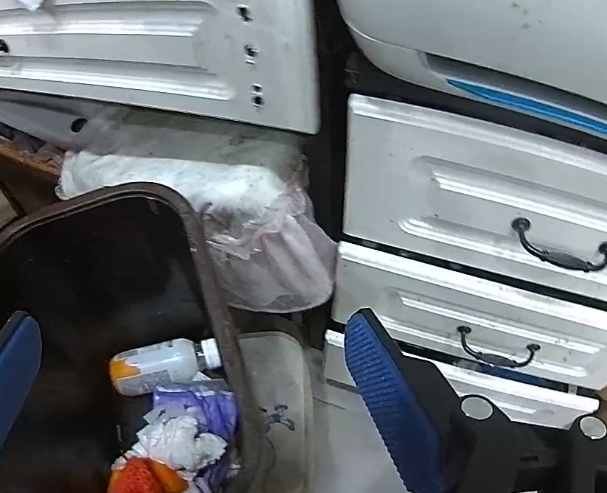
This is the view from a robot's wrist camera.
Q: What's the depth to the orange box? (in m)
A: I can't find the orange box in this picture.
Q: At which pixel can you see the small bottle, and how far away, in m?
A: [161, 364], 0.529 m
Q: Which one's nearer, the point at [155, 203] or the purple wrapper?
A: It's the point at [155, 203].
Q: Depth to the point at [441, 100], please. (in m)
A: Its depth is about 0.323 m.
